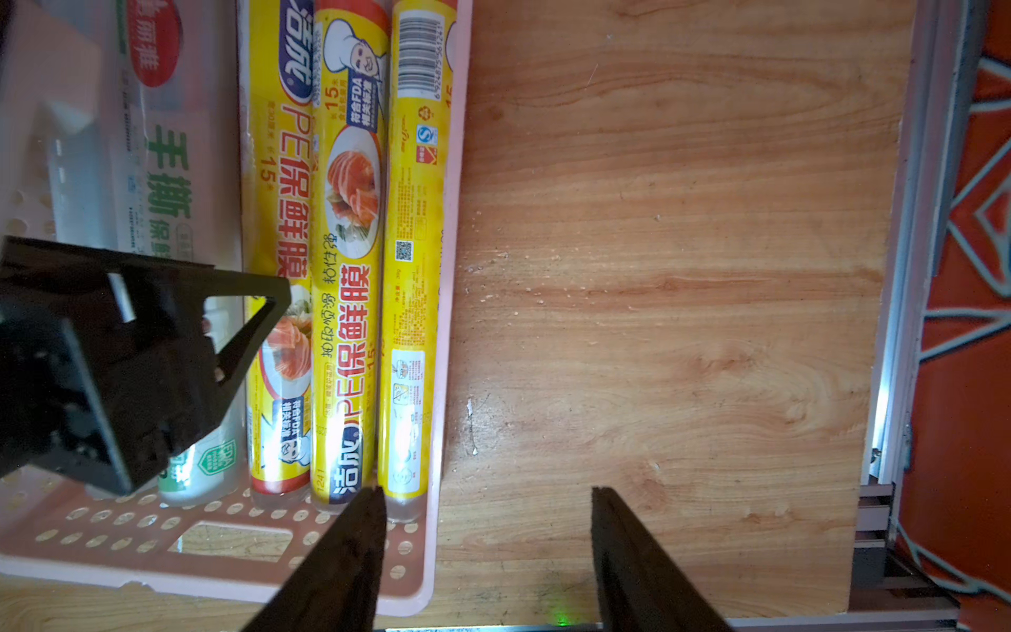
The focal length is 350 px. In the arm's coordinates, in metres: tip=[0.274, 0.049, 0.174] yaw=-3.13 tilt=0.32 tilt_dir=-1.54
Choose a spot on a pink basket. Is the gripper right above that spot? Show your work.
Pink basket: pixel (124, 538)
Where the gripper would land: (500, 352)
Error right in the picture ≈ -0.223 m
Error up in the picture ≈ -0.091 m
Picture right, in the arm's axes = (cos(yaw), sin(yaw)) = (cos(-3.13), sin(-3.13)) = (-1.000, -0.012)
Picture up, in the arm's axes = (-sin(yaw), cos(yaw)) = (0.012, -1.000)
Move = error right · picture right + error up · picture up = -0.223 · (-1.000, -0.012) + (-0.091) · (0.012, -1.000) = (0.222, 0.094) m
Target = tip + move = (0.274, 0.049) + (0.222, 0.094) = (0.496, 0.143) m
Length of the move = √(0.222² + 0.094²) = 0.241 m
Lined up (within 0.02 m)? 0.241 ≥ 0.02, so no
